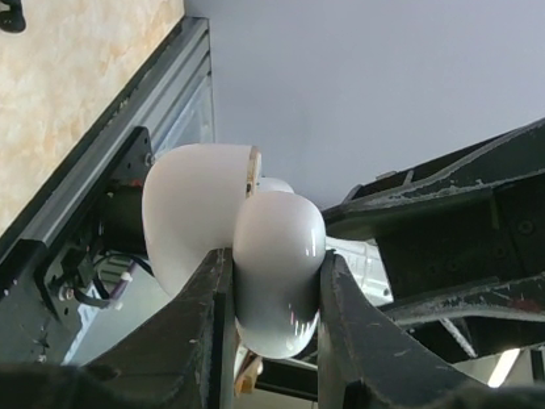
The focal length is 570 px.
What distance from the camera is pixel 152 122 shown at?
593 mm

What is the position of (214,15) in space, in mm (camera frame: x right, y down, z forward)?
(-72, -236, 702)

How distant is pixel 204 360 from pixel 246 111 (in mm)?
721

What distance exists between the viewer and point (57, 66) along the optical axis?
40.6 centimetres

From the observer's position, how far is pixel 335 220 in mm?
174

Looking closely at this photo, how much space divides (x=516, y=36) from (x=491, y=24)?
0.03 m

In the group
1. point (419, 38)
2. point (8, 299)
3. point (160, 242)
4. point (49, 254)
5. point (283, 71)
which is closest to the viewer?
point (160, 242)

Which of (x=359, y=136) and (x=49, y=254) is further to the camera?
(x=359, y=136)

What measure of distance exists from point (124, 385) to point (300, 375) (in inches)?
183.49

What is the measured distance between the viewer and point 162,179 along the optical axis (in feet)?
0.47

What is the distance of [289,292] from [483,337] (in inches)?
4.35

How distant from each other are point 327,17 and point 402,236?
0.50 m

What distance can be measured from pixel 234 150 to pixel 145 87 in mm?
446

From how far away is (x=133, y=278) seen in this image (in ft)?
2.00

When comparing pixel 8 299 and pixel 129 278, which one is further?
pixel 129 278

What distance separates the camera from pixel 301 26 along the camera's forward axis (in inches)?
26.92

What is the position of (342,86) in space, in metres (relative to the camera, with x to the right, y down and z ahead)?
(0.089, -0.152, 0.724)

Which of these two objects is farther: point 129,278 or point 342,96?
point 342,96

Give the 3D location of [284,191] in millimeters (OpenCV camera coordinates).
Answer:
(3, -3, 147)

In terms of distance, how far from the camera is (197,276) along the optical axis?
12.3cm

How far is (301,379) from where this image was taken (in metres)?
4.53

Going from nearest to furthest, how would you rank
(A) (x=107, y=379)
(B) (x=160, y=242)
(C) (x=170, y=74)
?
(A) (x=107, y=379) < (B) (x=160, y=242) < (C) (x=170, y=74)

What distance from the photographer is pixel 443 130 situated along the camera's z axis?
2.402ft
